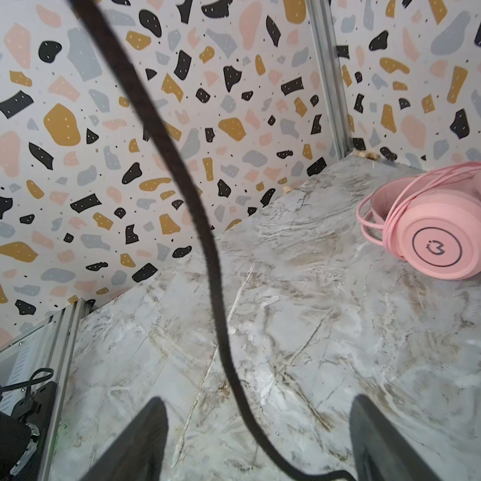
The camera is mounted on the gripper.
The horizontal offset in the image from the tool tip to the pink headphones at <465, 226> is 22 cm right.
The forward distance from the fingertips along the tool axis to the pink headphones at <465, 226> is 21 cm.
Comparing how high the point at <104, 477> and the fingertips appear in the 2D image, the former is lower.
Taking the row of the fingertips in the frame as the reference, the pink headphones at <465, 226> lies above it.
